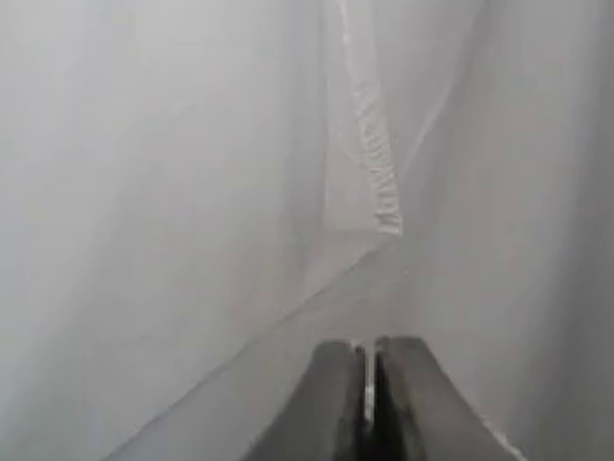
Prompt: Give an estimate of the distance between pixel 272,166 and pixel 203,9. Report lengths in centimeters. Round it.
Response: about 17 cm

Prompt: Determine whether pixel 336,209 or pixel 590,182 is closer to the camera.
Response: pixel 336,209

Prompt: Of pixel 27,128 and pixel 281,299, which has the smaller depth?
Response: pixel 27,128

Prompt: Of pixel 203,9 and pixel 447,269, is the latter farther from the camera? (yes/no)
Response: yes

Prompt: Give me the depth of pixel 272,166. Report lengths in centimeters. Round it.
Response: about 87 cm

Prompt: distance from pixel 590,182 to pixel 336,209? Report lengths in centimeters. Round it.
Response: about 36 cm

